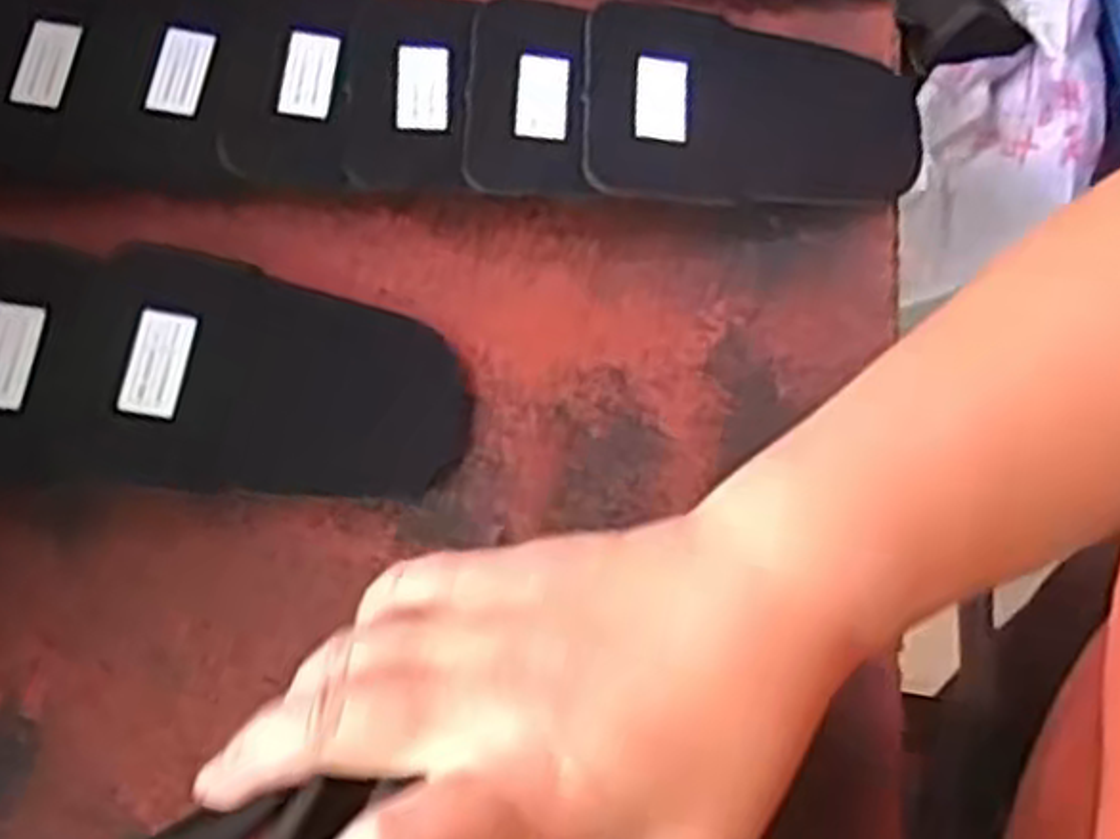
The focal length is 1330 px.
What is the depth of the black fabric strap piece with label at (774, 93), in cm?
55.6
